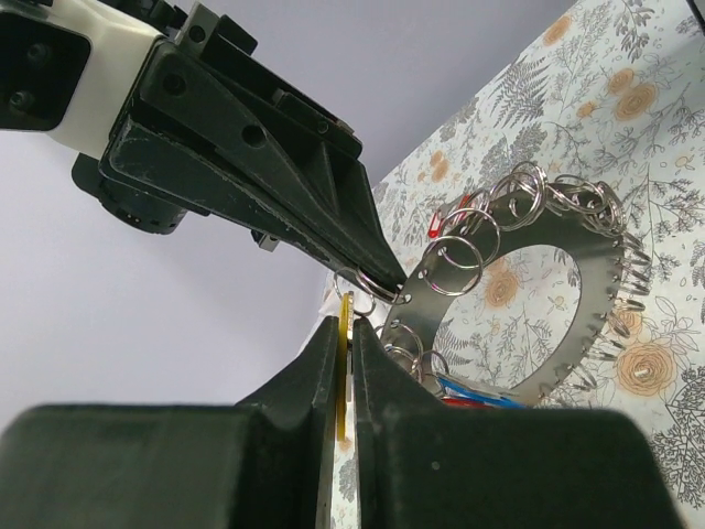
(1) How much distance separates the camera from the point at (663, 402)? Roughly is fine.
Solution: 29 centimeters
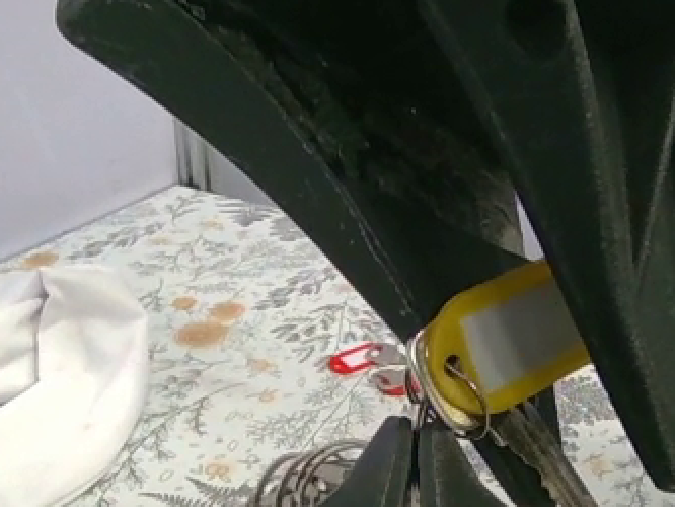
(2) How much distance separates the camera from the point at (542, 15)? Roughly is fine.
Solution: 10 centimeters
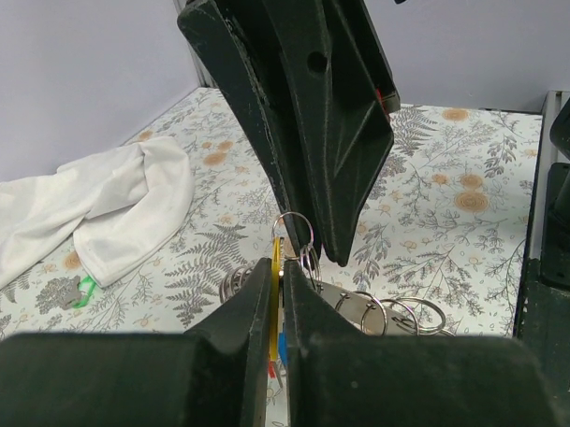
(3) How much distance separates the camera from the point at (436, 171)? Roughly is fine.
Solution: 51 centimeters
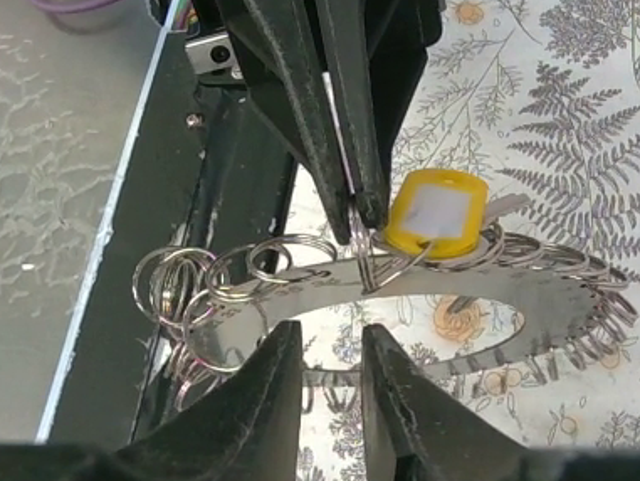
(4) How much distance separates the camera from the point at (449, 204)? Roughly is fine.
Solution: 16 centimeters
